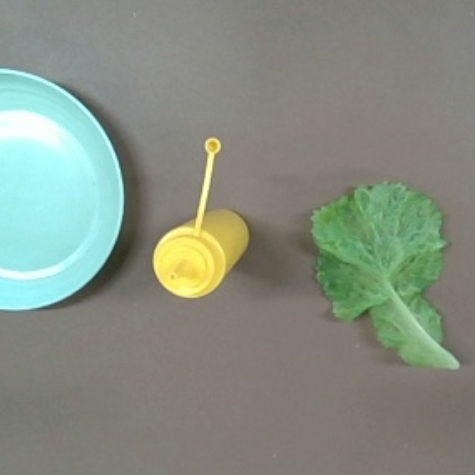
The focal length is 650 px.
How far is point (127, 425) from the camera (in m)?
0.593
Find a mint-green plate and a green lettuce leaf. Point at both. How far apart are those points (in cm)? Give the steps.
Mint-green plate: pixel (2, 169), depth ≈ 54.7 cm
Green lettuce leaf: pixel (377, 236), depth ≈ 54.3 cm
Offset across the image ≈ 32.3 cm
Depth offset = 54.7 − 54.3 = 0.4 cm
Straight-line distance = √(offset across the image² + depth offset²) = √(32.3² + 0.4²) = 32.3 cm
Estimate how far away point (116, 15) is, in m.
0.530
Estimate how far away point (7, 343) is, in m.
0.581
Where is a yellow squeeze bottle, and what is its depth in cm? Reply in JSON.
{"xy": [196, 253], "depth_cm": 41.1}
